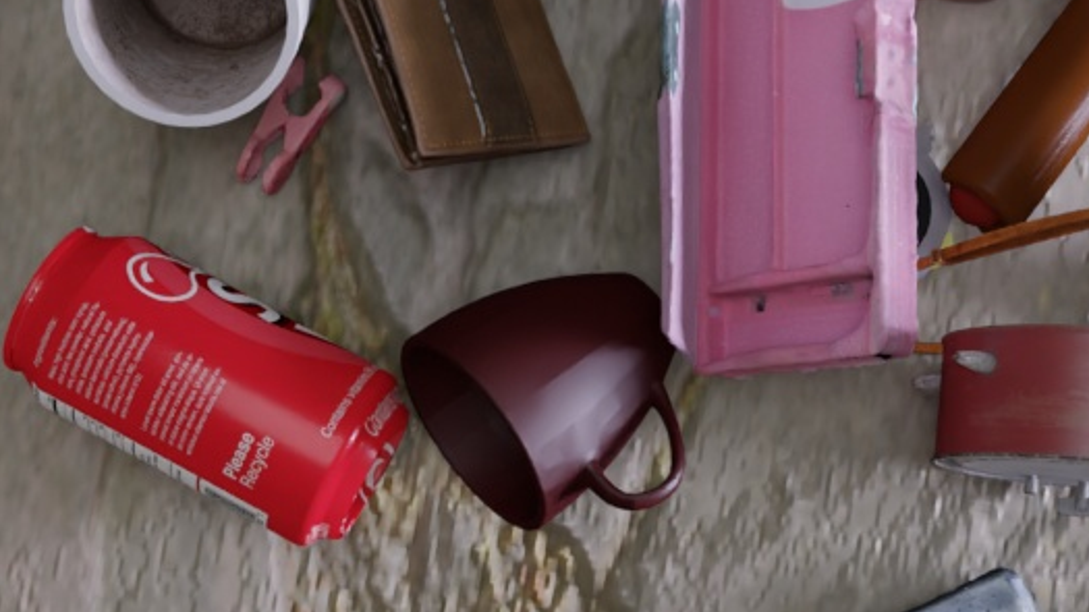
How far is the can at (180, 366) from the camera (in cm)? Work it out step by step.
Opposite edges: (27, 284), (382, 476)
True size ~ 15.4 cm
Size in the image = sqrt((382 - 27)**2 + (476 - 284)**2) = 404 px
Focal length ~ 1900 px
Distance = focal length * true size / size in the image = 1900 * 15.4 / 404 = 72.4 cm
